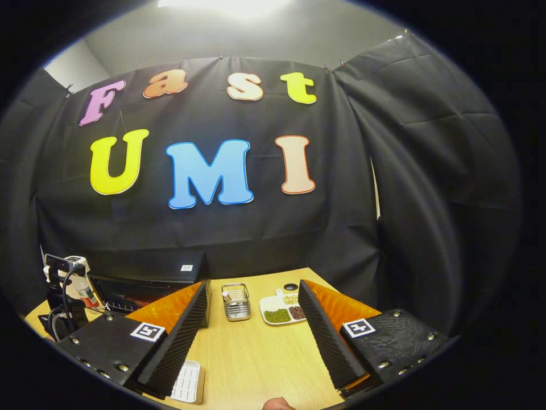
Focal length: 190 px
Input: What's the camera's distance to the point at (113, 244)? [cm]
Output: approx. 54.1cm
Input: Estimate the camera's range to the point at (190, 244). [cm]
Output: approx. 64.5cm
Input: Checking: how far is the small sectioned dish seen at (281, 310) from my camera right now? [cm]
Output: approx. 44.1cm
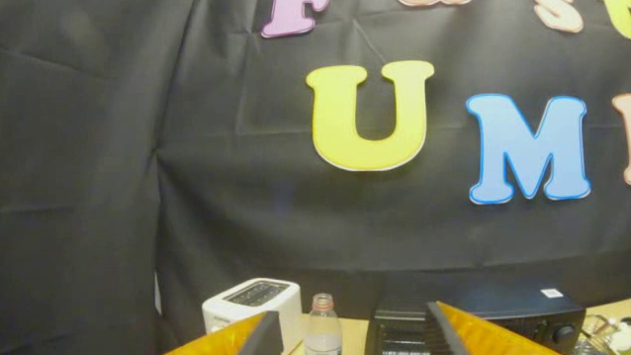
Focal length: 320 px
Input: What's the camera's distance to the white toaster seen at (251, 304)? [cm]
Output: approx. 56.3cm
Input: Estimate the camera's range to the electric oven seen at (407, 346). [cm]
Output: approx. 52.3cm
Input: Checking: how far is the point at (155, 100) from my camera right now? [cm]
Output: approx. 93.3cm
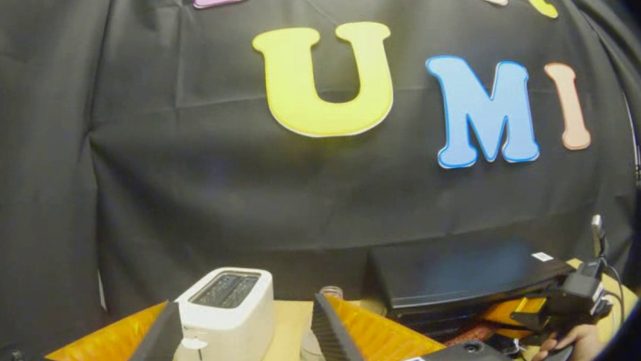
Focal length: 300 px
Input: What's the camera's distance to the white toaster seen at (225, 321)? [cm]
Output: approx. 34.8cm
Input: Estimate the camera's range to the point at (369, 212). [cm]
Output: approx. 69.9cm
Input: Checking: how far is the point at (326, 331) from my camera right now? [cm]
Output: approx. 12.5cm
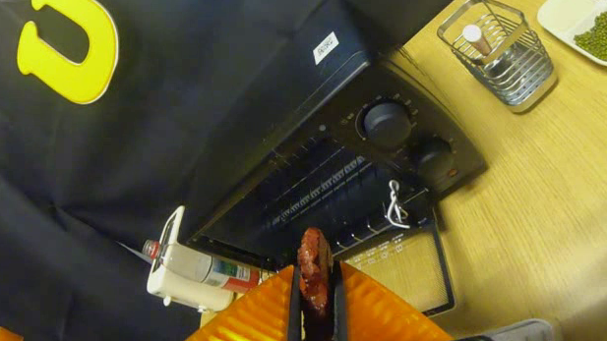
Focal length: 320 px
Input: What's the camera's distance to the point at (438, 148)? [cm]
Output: approx. 24.3cm
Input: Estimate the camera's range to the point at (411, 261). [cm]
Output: approx. 28.1cm
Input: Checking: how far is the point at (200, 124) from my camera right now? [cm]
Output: approx. 64.6cm
